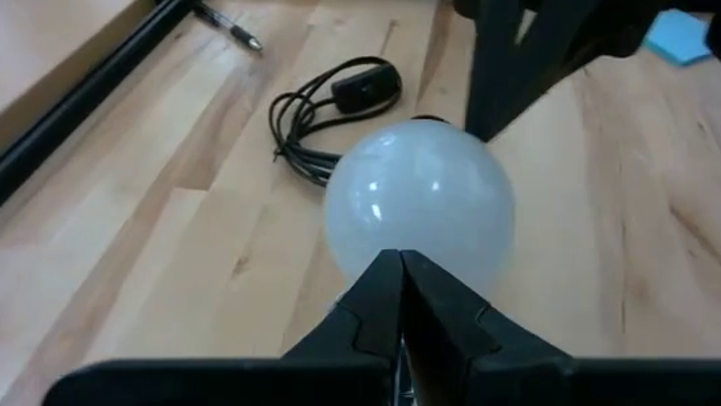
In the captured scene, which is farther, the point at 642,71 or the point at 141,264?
the point at 642,71

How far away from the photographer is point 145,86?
409 mm

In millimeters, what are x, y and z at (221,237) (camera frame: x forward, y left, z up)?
(292, 93, -23)

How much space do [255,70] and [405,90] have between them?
0.15 m

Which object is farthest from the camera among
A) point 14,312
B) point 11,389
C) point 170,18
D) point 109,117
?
point 170,18

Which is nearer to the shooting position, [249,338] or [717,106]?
[249,338]

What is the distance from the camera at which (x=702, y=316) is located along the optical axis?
0.24 m

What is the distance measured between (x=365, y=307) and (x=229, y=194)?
0.26 metres

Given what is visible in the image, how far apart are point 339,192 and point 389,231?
0.79 inches

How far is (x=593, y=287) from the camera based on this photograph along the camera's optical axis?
256 mm

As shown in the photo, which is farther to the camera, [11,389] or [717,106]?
[717,106]

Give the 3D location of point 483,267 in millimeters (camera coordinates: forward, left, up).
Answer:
(117, -33, -17)

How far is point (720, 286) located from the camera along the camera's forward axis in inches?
9.98

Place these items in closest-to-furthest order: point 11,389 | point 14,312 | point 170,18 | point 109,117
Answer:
1. point 11,389
2. point 14,312
3. point 109,117
4. point 170,18

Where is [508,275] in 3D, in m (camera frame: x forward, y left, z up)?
(0.265, -0.090, -0.044)

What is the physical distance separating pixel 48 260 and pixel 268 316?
15.8 centimetres

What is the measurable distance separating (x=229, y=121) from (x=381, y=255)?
30.5 centimetres

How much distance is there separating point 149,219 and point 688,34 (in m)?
0.52

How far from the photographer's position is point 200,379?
3.4 centimetres

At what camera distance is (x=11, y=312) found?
26.2 cm

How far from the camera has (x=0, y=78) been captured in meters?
0.42

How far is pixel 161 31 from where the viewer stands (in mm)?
464

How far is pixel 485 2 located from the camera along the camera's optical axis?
12.9 centimetres
